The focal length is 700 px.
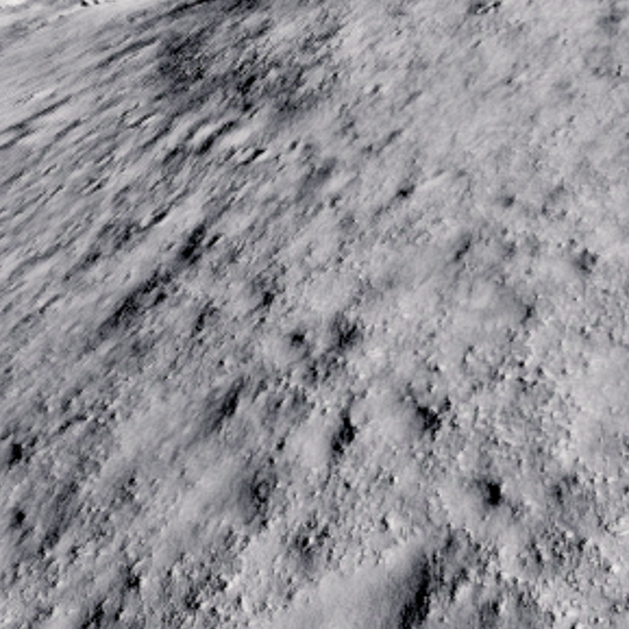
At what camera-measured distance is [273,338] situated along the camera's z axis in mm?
10258

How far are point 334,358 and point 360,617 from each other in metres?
3.97

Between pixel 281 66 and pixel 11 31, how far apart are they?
124 ft

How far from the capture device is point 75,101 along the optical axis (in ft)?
81.8

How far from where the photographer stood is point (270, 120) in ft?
57.7

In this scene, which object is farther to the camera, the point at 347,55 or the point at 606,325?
the point at 347,55

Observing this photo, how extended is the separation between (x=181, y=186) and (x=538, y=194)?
26.6 ft

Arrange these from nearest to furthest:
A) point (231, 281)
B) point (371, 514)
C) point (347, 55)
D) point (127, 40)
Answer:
point (371, 514)
point (231, 281)
point (347, 55)
point (127, 40)

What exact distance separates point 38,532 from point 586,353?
679 centimetres

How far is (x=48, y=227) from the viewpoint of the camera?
1649 centimetres

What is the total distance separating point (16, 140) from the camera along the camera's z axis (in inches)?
905

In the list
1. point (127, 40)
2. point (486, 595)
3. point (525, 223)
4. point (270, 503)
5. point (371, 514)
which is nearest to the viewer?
point (486, 595)

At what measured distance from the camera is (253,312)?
11015mm

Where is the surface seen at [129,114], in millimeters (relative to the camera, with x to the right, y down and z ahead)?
(-4916, -5384, 21583)

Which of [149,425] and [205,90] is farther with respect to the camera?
[205,90]

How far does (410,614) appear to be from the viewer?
5.86 m

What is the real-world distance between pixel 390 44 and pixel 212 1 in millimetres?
18861

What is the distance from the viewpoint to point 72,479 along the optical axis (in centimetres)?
918

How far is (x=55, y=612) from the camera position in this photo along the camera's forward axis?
24.4 ft

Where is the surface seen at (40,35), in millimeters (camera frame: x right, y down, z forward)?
(-15006, -15358, 45554)

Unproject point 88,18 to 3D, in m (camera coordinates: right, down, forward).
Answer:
(-12.28, -16.35, 45.17)

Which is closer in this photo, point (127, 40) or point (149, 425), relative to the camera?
point (149, 425)

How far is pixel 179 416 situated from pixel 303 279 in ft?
10.1
